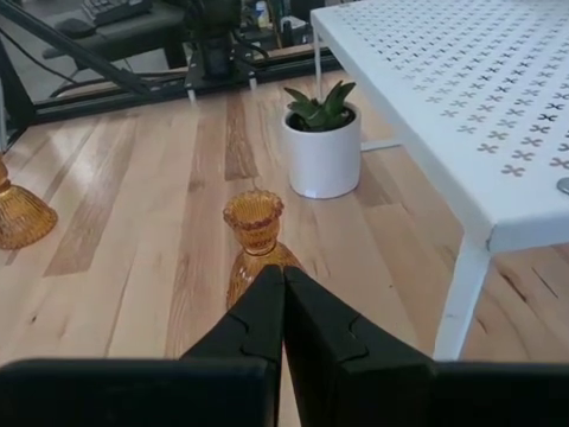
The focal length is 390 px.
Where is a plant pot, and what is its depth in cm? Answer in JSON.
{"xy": [323, 152], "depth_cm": 35.1}
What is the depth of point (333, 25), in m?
0.31
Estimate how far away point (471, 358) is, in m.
0.24
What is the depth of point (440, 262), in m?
0.30
